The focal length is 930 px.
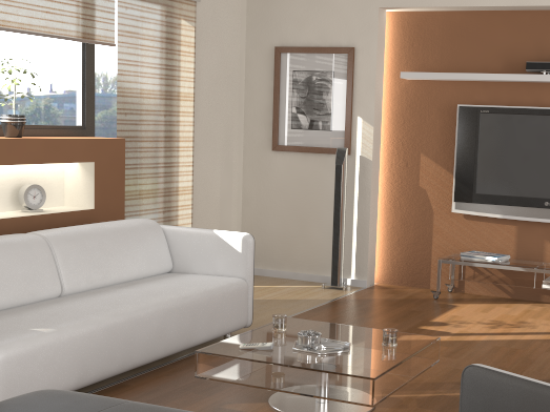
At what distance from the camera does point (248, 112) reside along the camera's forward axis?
8.24 m

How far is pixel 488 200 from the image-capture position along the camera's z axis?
7424 millimetres

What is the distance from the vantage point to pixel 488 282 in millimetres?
7160

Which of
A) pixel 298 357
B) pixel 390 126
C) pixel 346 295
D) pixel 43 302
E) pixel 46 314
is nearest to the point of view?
pixel 298 357

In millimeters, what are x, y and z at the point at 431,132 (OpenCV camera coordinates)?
(1304, -609, 7715)

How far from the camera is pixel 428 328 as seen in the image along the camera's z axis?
629 cm

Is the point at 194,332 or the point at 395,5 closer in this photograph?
the point at 194,332

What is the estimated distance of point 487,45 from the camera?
7.44 m

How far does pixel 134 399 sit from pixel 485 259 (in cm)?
353

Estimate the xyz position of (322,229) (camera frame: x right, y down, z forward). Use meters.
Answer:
(0.41, 0.20, 7.98)

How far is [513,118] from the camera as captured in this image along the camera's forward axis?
7.29m

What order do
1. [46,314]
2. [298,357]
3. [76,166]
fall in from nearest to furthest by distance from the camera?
[298,357]
[46,314]
[76,166]

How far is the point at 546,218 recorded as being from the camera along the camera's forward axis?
7227 mm

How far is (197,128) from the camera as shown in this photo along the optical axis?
7.62 m

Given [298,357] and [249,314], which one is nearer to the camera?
[298,357]

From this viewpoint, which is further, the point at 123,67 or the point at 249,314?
the point at 123,67

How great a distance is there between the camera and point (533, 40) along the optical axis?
7.26 metres

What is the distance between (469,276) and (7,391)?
14.0ft

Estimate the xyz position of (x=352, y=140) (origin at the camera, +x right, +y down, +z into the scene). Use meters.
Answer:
(0.65, -0.55, 7.79)

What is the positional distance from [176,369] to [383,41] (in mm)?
3733

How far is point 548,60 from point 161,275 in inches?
138

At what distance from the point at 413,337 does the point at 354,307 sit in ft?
7.44

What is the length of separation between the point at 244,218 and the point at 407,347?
157 inches
